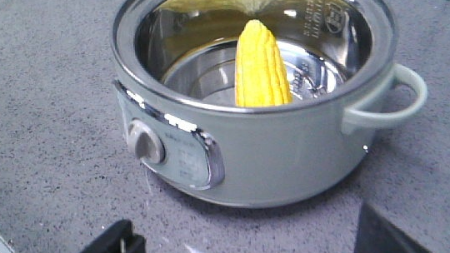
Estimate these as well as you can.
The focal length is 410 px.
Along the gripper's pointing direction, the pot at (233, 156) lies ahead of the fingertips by 0.178 m.
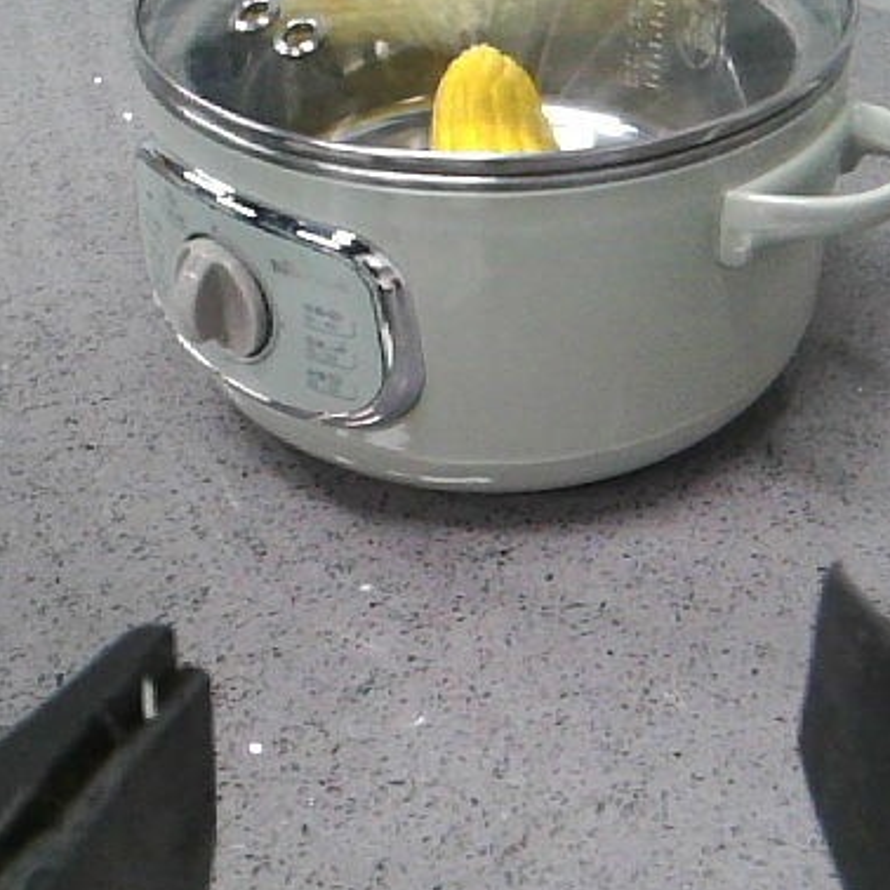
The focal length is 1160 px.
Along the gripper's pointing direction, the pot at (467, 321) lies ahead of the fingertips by 0.217 m.
